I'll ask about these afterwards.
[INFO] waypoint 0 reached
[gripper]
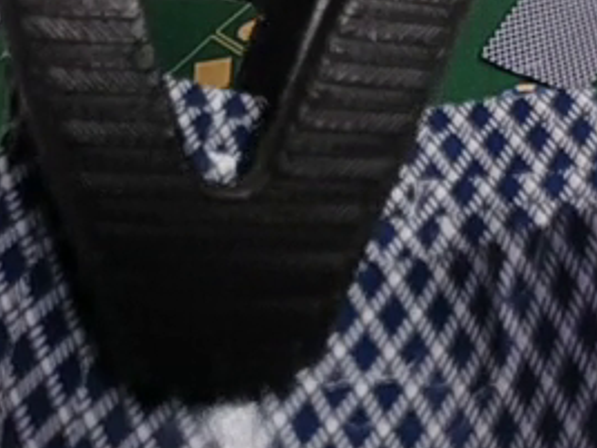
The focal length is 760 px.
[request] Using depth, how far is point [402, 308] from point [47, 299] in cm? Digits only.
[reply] 2.8
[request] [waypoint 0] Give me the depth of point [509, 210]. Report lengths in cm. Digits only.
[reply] 6.3
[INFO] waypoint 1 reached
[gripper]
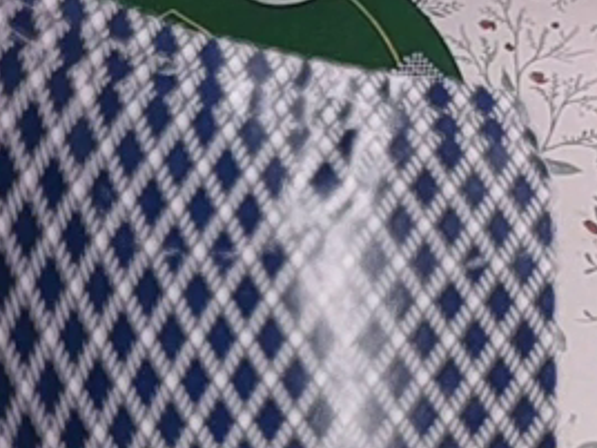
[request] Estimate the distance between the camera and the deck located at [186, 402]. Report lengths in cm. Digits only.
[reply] 5.3
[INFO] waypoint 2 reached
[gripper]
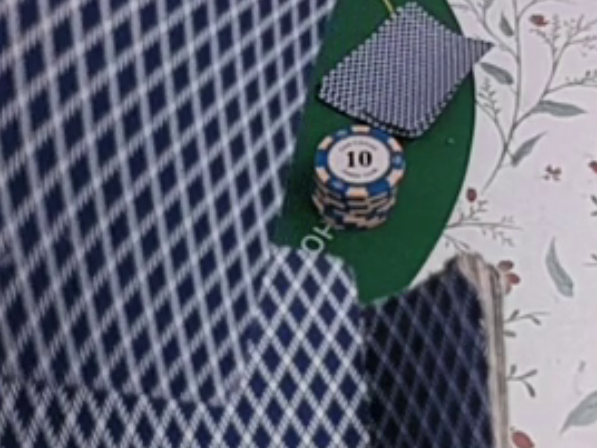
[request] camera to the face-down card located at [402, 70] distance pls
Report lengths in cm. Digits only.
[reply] 40.8
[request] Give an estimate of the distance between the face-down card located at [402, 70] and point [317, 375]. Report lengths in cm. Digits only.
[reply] 34.6
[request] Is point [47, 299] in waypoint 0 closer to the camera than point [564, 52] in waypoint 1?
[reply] yes
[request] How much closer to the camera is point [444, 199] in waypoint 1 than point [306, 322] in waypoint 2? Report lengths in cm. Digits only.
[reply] 2.2
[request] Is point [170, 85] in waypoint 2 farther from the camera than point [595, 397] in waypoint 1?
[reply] no
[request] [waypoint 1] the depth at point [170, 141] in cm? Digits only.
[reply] 5.5
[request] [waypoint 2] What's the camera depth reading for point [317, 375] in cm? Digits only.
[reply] 8.2
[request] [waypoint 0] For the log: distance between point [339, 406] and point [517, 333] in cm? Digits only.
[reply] 1.6
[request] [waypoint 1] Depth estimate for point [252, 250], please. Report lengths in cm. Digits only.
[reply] 5.6
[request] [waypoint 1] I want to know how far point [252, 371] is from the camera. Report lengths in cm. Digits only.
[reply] 5.5
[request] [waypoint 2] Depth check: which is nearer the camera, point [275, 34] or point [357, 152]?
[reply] point [275, 34]
